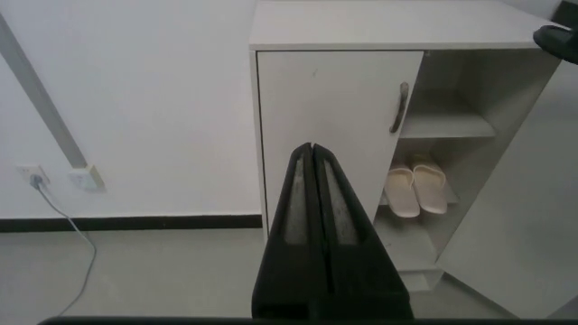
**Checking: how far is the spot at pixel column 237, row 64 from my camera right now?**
68 centimetres

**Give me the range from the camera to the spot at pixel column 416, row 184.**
74 centimetres

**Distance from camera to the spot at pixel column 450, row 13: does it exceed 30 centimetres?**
yes

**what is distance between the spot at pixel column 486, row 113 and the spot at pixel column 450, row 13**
23 centimetres

